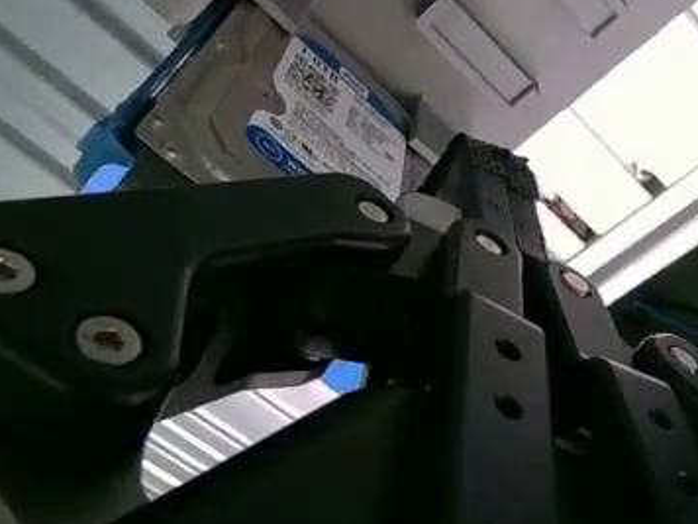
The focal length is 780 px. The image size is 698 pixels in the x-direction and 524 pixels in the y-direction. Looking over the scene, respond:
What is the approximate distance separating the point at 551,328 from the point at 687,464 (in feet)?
0.106

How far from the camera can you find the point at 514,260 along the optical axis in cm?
12.0

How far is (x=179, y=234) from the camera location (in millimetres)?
90

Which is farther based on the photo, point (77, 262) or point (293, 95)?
point (293, 95)

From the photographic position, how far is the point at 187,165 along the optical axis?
194 millimetres

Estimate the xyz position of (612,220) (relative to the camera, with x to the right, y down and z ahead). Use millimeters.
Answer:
(126, -20, 362)

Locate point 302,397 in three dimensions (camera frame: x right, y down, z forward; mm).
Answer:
(-25, 77, 452)

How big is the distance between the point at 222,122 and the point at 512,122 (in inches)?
6.20

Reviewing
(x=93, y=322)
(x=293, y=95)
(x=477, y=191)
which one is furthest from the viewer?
(x=293, y=95)

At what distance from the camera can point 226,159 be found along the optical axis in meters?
0.207

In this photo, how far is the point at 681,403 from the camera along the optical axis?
0.104m

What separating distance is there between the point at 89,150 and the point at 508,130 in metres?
0.196

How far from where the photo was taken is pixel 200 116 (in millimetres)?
210

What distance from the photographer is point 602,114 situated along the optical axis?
1.093 ft

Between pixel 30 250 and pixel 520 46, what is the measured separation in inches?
10.50

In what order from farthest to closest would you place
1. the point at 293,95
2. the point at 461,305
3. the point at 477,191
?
the point at 293,95
the point at 477,191
the point at 461,305

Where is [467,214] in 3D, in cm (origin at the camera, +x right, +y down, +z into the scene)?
(2.1, -0.8, 13.7)

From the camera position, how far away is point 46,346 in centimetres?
7.0

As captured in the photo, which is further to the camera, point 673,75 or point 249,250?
point 673,75

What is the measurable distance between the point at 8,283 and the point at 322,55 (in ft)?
0.783

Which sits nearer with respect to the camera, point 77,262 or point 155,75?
point 77,262

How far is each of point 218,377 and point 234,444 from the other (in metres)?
0.394

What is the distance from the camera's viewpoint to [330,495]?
0.074 meters
